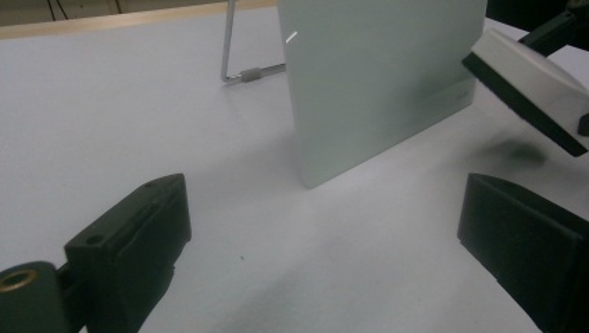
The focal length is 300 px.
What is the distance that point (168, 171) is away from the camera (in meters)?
0.21

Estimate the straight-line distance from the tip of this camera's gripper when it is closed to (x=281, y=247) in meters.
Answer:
0.07

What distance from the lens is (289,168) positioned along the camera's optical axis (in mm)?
217

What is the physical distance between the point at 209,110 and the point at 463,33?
225mm

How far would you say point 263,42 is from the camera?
380 mm

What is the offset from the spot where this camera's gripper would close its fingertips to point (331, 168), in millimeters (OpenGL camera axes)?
(15, 6, -93)

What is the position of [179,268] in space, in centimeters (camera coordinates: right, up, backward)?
(-6.0, -5.3, -15.6)

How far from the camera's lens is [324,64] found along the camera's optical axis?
0.576ft

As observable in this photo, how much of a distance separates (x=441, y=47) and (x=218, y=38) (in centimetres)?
26.5

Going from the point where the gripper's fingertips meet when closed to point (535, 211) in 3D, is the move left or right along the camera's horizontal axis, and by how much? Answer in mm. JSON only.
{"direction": "right", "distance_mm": 46}

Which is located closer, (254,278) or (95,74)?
(254,278)

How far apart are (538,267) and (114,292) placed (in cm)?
9.1

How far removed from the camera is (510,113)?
0.970ft

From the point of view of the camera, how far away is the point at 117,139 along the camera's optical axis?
0.751 feet

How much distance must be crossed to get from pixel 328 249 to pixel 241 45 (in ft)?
0.95

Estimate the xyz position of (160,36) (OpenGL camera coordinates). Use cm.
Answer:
(-16.8, 16.3, -37.5)

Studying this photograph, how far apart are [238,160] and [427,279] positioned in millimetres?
143

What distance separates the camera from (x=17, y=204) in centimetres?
17.8

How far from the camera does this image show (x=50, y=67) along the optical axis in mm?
308

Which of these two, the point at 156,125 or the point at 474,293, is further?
the point at 156,125

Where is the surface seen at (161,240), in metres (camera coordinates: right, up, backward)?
(-0.033, -0.018, -0.075)

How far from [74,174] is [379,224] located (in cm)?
20.3

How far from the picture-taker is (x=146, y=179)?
7.90 inches

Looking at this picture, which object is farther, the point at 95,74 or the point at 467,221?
the point at 95,74

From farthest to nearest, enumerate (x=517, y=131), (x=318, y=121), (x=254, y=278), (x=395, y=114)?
1. (x=517, y=131)
2. (x=395, y=114)
3. (x=318, y=121)
4. (x=254, y=278)

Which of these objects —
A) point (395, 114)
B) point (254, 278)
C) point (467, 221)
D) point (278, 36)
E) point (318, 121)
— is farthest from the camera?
point (278, 36)

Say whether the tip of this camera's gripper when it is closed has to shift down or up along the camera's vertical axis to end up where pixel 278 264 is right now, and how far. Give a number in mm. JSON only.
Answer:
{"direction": "down", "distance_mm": 45}
